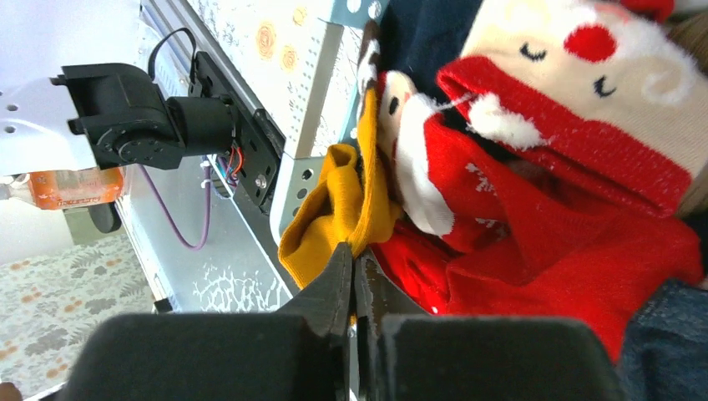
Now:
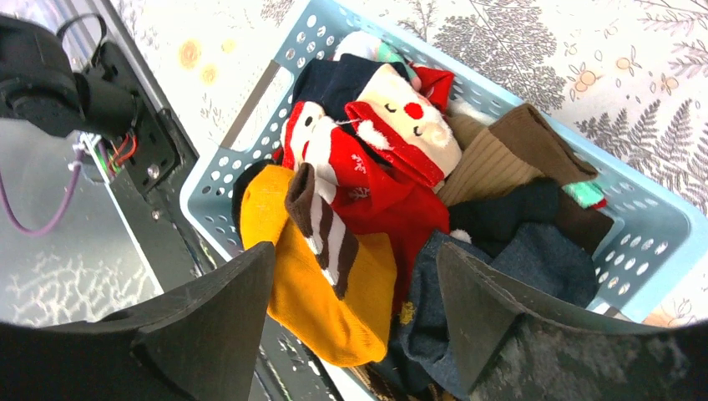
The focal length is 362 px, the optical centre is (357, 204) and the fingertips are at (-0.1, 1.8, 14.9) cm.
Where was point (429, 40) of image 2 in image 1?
out of view
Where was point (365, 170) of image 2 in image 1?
[496, 192]
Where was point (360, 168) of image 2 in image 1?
[486, 187]
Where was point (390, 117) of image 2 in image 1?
[535, 72]
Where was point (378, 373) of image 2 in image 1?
out of view
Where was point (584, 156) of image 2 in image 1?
out of view
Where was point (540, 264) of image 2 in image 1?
out of view
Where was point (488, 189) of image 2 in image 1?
out of view
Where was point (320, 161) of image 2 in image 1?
[417, 175]
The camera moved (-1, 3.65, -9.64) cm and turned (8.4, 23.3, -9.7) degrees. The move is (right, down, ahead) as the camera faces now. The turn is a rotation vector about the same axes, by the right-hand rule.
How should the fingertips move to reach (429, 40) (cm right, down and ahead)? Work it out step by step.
In image 1: out of view, so can't triangulate
Depth by eye ≈ 31.6 cm
Right of the camera = (x - centre x) * depth / focal length = (429 - 357) * 31.6 / 362 = 6.3 cm
Down from the camera = (y - centre y) * depth / focal length = (40 - 204) * 31.6 / 362 = -14.3 cm
From the fingertips = (right, down, depth) - fingertips = (6.3, -14.3, 31.6) - (-0.1, 1.8, 14.9) = (6.4, -16.1, 16.7) cm
Between the fingers? no
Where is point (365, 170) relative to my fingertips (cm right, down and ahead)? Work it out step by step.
In image 1: (496, 192)
Lens distortion: small
Corrected for the turn = (496, 192) rotated by (-8.4, -23.3, 9.7) degrees = (339, 255)
Shift in y = 255 - 170 = 85 px
Pixels from centre = 255 - 204 = 51 px
Depth = (focal length * move down - pixels from centre * move ahead) / shift = (362 * 3.65 - 51 * (-9.64)) / 85 = (1321.3 - (-491.64)) / 85 = 1812.94 / 85 = 21.3 cm
Right of the camera = (x - centre x) * depth / focal length = (365 - 357) * 21.3 / 362 = 0.5 cm
Down from the camera = (y - centre y) * depth / focal length = (170 - 204) * 21.3 / 362 = -2.0 cm
From the fingertips = (right, down, depth) - fingertips = (0.5, -2.0, 21.3) - (-0.1, 1.8, 14.9) = (0.6, -3.8, 6.4) cm
Between the fingers? no
